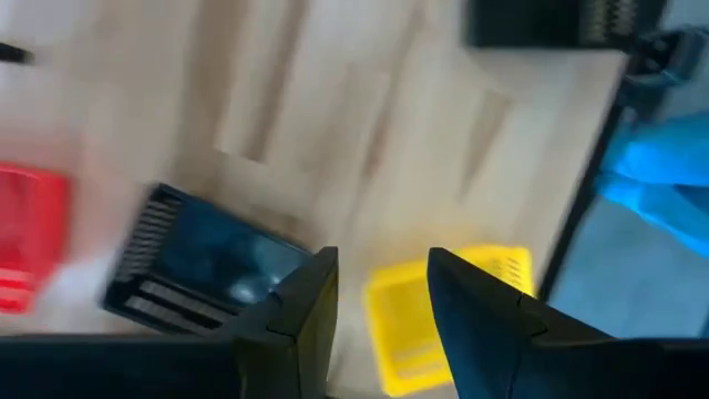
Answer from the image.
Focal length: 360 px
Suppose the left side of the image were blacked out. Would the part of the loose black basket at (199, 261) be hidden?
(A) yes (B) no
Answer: (A)
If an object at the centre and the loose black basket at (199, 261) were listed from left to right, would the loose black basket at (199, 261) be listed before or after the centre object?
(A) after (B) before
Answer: (B)
